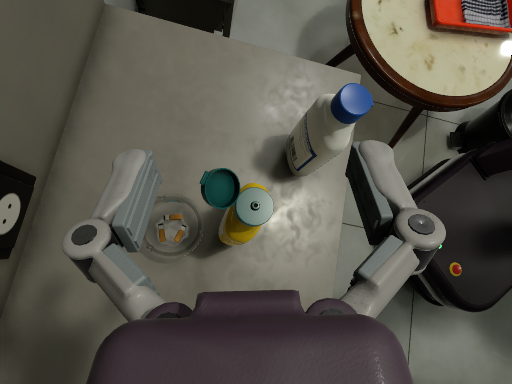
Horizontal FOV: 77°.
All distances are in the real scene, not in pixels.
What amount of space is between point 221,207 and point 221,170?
0.125 feet

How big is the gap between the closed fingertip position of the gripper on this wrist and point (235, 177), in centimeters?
21.3

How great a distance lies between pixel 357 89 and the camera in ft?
1.179

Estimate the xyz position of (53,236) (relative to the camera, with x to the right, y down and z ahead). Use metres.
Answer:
(-0.299, 0.066, 0.476)

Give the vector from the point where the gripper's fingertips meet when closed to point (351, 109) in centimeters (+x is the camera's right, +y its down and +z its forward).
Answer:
(10.6, -7.9, 23.4)

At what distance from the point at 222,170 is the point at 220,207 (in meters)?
0.038

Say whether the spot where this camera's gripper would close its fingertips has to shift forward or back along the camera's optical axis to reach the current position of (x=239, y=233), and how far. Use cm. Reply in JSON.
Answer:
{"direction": "forward", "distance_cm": 24.6}

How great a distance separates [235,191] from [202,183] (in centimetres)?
4.2

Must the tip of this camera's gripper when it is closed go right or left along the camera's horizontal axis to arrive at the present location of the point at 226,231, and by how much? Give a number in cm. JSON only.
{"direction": "left", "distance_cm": 3.3}

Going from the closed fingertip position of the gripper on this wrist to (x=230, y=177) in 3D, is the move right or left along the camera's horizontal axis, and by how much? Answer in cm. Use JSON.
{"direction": "left", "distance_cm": 2.5}

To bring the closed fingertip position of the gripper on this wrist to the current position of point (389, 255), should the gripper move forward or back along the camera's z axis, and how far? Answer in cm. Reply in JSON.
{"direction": "back", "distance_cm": 3.8}

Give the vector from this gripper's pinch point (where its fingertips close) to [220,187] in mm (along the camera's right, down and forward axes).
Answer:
(-35, 7, 210)

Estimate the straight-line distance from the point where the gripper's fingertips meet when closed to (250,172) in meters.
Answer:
0.426

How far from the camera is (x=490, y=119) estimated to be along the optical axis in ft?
4.405

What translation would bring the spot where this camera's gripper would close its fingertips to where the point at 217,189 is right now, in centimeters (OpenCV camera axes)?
(-3.8, 0.9, 20.8)

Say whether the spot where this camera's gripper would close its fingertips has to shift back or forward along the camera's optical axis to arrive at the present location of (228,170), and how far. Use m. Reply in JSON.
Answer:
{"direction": "forward", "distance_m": 0.206}

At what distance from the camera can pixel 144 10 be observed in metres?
0.773

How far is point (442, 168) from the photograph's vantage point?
4.269ft

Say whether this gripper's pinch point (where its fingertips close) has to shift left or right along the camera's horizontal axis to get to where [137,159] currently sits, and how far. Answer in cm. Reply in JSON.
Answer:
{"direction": "left", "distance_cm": 3.9}

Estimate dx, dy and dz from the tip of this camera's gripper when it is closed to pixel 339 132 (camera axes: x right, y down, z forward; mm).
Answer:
(103, -60, 272)
